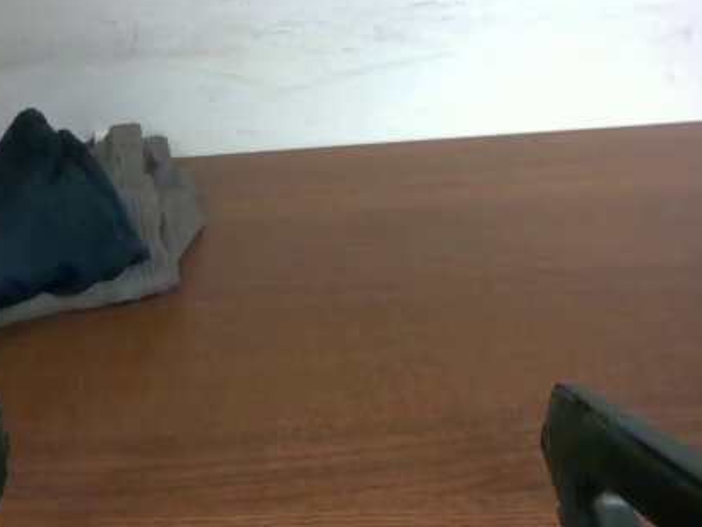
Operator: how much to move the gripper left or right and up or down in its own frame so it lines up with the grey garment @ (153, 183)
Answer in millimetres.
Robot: It's 115 millimetres to the left and 121 millimetres down in the gripper's frame.
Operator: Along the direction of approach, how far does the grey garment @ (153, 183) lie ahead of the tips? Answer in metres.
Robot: 0.399 metres ahead.
